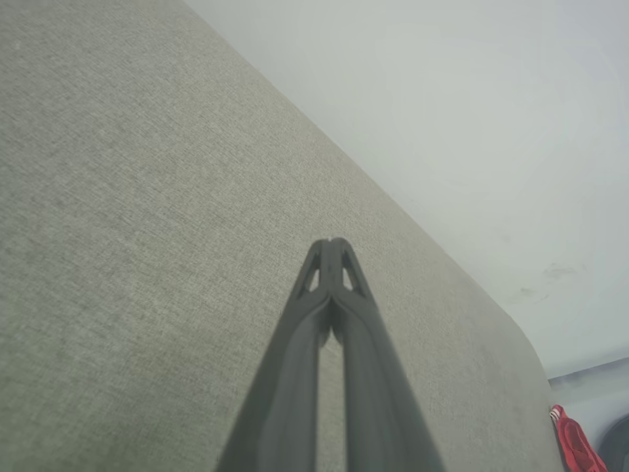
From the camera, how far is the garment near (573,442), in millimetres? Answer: 442
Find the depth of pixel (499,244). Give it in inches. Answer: 29.1
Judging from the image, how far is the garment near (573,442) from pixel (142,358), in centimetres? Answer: 60.2
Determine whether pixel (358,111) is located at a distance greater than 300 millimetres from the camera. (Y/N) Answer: Y
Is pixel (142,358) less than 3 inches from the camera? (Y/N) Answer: N
